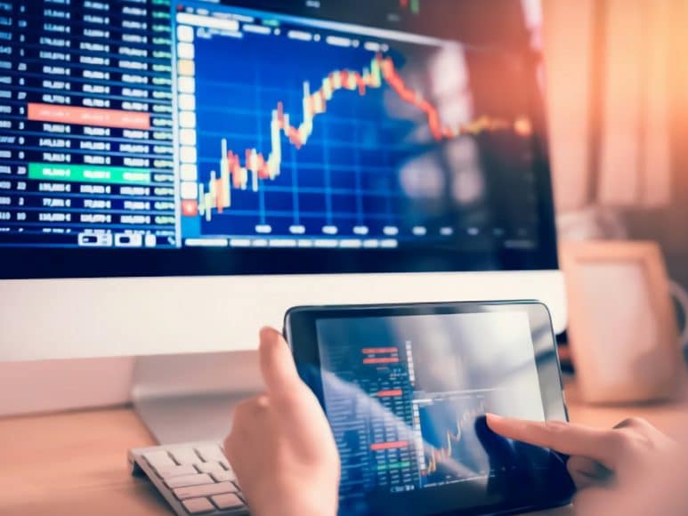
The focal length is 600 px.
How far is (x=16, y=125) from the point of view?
498 millimetres

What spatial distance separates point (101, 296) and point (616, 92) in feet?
3.43

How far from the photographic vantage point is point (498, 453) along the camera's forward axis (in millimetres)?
461

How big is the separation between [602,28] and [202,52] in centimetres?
89

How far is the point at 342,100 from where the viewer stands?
649 millimetres

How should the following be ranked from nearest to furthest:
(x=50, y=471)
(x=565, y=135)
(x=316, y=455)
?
1. (x=316, y=455)
2. (x=50, y=471)
3. (x=565, y=135)

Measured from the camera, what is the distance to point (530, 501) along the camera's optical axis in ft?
1.48

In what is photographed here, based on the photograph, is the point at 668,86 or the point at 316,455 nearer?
the point at 316,455

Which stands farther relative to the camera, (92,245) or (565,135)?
(565,135)

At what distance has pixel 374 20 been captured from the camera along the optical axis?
2.20 feet

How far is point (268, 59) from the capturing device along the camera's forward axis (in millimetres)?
610

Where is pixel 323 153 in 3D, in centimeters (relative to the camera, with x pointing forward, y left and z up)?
(63, 2, 11)

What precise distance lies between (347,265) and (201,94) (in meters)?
0.22

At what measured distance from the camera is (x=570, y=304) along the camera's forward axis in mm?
833

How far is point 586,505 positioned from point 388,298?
0.27m

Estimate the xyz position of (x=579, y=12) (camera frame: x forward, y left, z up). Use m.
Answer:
(1.18, -0.46, 0.48)

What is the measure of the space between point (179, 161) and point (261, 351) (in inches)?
9.2

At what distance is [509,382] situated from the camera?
0.50m

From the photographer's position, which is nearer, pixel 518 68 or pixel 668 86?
pixel 518 68

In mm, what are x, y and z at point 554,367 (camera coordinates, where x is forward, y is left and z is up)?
(523, -181, -95)

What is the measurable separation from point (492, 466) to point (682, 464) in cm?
13

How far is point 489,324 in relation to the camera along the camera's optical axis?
0.51m

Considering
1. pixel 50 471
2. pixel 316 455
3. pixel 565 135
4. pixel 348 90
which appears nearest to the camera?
pixel 316 455
